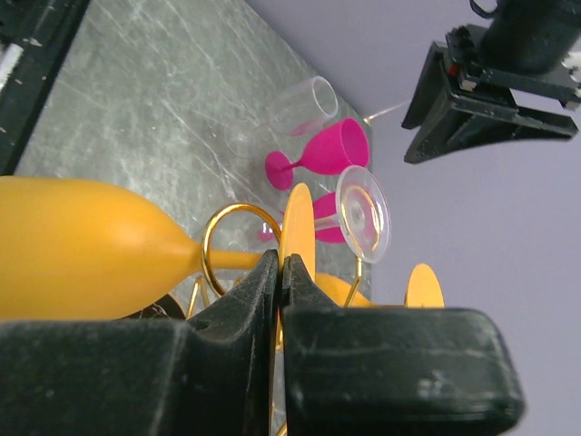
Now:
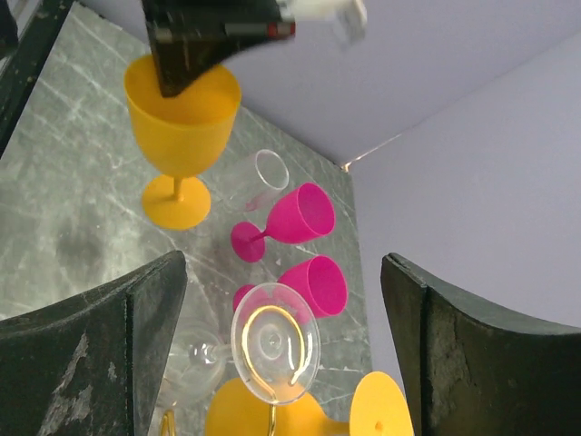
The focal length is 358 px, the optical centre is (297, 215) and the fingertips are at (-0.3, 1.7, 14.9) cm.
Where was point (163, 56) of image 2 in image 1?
out of view
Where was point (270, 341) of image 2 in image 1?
[357, 214]
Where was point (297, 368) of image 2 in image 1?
[375, 240]
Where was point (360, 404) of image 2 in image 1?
[413, 285]
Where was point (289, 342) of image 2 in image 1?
[368, 220]
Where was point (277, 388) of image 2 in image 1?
[363, 249]
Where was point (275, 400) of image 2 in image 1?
[363, 256]
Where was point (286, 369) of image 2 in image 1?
[368, 238]
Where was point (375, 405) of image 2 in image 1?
[420, 288]
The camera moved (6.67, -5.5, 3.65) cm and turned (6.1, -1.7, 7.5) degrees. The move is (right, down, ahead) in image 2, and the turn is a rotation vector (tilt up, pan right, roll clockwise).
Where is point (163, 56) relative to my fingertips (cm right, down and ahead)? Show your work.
In image 1: out of view, so can't triangulate
Estimated depth ≈ 24.6 cm
Right of the camera = (x - centre x) · depth / focal length = (163 - 297) · 24.6 / 358 = -9.2 cm
Down from the camera = (y - centre y) · depth / focal length = (56 - 215) · 24.6 / 358 = -10.9 cm
From the fingertips = (right, down, depth) - fingertips = (-9.2, -10.9, 24.6) - (-0.3, 1.7, 14.9) = (-8.9, -12.6, 9.7) cm
Is that point where the fingertips would close? no
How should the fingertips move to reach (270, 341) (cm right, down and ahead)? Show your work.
In image 1: (357, 214)
Lens distortion: small
Corrected for the turn = (357, 214) rotated by (-6.1, 1.7, -7.5) degrees = (370, 244)
Shift in x = 370 - 270 = 100 px
Pixels from centre = 370 - 297 = 73 px
Depth = (focal length · move right - pixels from centre · move ahead) / shift = (358 · 6.67 - 73 · 3.65) / 100 = (2387.86 - 266.45) / 100 = 2121.41 / 100 = 21.2 cm
Right of the camera = (x - centre x) · depth / focal length = (270 - 297) · 21.2 / 358 = -1.6 cm
Down from the camera = (y - centre y) · depth / focal length = (341 - 215) · 21.2 / 358 = 7.5 cm
From the fingertips = (right, down, depth) - fingertips = (-1.6, 7.5, 21.2) - (-0.3, 1.7, 14.9) = (-1.3, 5.8, 6.3) cm
Is that point where the fingertips would close? no
